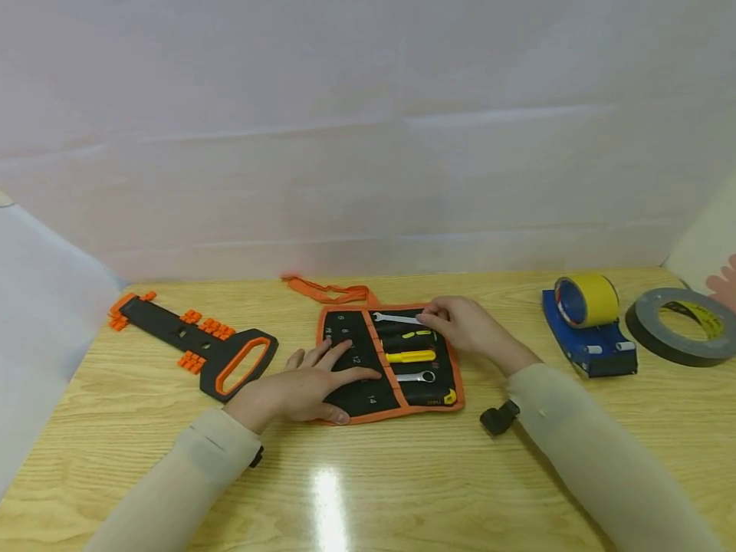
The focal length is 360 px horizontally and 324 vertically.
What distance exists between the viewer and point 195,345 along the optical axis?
1.829ft

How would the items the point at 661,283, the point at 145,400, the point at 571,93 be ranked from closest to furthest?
1. the point at 571,93
2. the point at 145,400
3. the point at 661,283

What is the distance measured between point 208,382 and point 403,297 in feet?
1.093

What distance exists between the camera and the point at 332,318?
1.925ft

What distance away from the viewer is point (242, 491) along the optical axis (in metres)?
0.428

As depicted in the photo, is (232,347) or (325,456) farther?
(232,347)

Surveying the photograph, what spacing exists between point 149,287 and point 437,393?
54.1 cm

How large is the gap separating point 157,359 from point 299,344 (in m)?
0.225

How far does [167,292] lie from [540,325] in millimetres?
643

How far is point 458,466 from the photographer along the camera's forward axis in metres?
0.450

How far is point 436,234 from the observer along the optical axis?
57.7cm

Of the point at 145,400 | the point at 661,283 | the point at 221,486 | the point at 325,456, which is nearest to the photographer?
the point at 221,486

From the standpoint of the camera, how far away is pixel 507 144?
1.423 ft

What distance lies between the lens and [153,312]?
0.602 metres

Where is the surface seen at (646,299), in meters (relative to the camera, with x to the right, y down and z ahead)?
(0.422, 0.041, 0.591)

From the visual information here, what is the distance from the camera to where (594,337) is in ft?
1.848

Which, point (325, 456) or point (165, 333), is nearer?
point (325, 456)

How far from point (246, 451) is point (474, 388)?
0.318 meters

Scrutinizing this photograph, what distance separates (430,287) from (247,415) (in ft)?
1.237

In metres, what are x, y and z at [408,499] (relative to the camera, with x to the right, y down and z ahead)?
(0.046, 0.285, 0.426)

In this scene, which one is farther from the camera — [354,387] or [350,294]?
[350,294]

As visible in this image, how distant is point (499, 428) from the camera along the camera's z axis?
0.459 meters

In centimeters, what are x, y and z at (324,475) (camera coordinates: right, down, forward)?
(-5.3, 26.6, 43.7)
